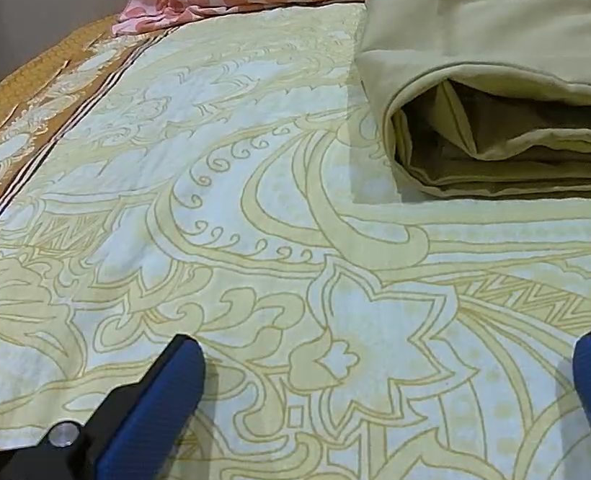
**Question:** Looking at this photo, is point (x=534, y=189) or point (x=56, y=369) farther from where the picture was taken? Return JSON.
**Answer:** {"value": "point (x=534, y=189)"}

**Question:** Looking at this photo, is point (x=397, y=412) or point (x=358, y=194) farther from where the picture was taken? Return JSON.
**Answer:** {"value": "point (x=358, y=194)"}

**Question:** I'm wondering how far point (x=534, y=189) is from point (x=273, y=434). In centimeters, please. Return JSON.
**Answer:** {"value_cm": 13.0}

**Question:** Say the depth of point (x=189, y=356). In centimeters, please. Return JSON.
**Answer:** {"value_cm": 11.3}

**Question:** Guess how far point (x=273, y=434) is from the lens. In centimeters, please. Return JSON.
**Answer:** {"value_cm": 10.7}

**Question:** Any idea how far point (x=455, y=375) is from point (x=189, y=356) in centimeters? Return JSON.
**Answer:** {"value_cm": 7.1}

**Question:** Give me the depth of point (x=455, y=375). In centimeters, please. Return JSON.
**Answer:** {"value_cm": 11.0}

